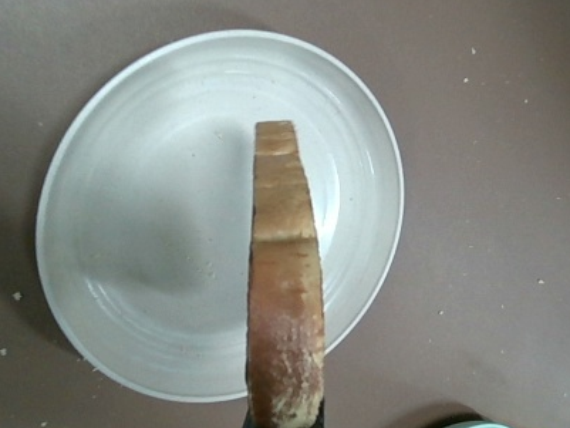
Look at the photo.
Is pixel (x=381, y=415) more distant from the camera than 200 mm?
yes
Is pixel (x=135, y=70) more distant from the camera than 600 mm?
no
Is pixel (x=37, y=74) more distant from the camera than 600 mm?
no
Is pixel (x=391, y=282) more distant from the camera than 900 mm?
no
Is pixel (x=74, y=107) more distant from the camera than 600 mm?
no
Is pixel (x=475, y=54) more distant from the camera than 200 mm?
yes
